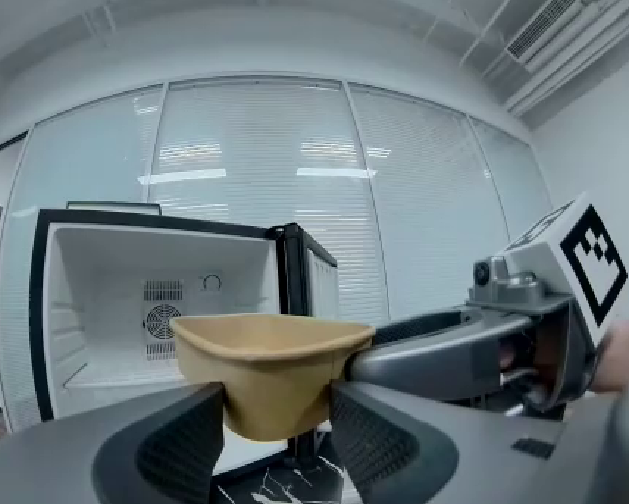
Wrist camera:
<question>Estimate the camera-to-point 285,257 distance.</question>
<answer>41.3 cm.</answer>
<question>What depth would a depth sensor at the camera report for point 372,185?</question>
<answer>114.5 cm.</answer>
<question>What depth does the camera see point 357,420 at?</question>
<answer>8.4 cm.</answer>
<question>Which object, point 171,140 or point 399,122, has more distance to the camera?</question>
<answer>Point 399,122.</answer>
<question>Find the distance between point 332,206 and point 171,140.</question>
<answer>88.9 cm.</answer>
